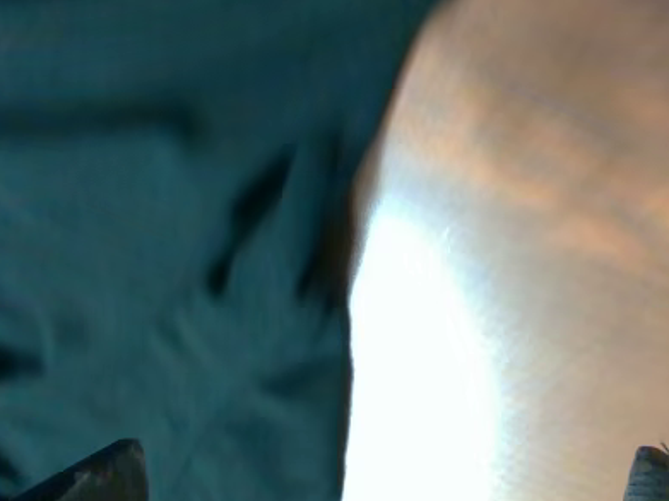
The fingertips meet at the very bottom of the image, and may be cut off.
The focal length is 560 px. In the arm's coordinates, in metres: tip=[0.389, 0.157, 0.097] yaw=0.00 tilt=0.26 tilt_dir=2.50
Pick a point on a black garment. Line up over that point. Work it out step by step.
Black garment: pixel (108, 130)
Where the gripper would land: (450, 303)
Gap right in the picture ≈ -0.129 m
Gap up in the picture ≈ 0.059 m
Picture right, in the arm's axes = (cos(yaw), sin(yaw)) = (cos(0.00), sin(0.00)) = (1.000, 0.000)
Picture up, in the arm's axes = (-sin(yaw), cos(yaw)) = (0.000, 1.000)
Move = gap right * picture right + gap up * picture up = -0.129 * (1.000, 0.000) + 0.059 * (0.000, 1.000) = (-0.129, 0.059) m
Target = tip + move = (0.389, 0.157) + (-0.129, 0.059) = (0.260, 0.216) m
Length of the move = sqrt((-0.129)^2 + 0.059^2) = 0.142 m
Lined up already (within 0.02 m)? 0.142 >= 0.02, so no
